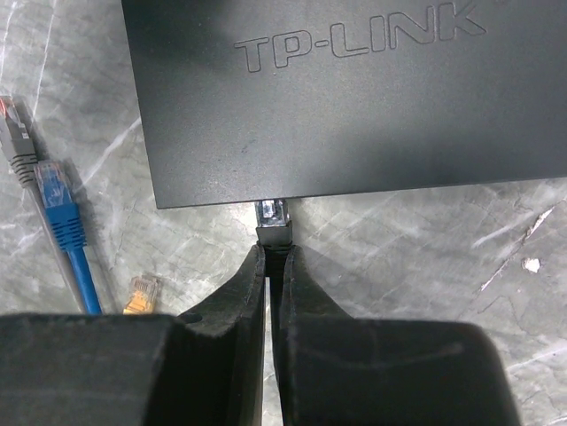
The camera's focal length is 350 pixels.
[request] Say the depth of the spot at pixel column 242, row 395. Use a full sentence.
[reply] The distance from the camera to the spot at pixel column 242, row 395 is 6.4 centimetres.
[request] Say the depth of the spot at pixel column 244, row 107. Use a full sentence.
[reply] The distance from the camera to the spot at pixel column 244, row 107 is 12.1 centimetres.
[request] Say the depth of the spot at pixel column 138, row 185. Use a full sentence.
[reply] The distance from the camera to the spot at pixel column 138, row 185 is 16.4 centimetres.
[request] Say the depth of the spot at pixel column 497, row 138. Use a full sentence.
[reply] The distance from the camera to the spot at pixel column 497, row 138 is 11.1 centimetres.
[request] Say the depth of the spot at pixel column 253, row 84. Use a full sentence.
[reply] The distance from the camera to the spot at pixel column 253, row 84 is 12.0 centimetres.
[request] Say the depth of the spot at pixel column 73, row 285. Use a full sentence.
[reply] The distance from the camera to the spot at pixel column 73, row 285 is 17.4 centimetres.
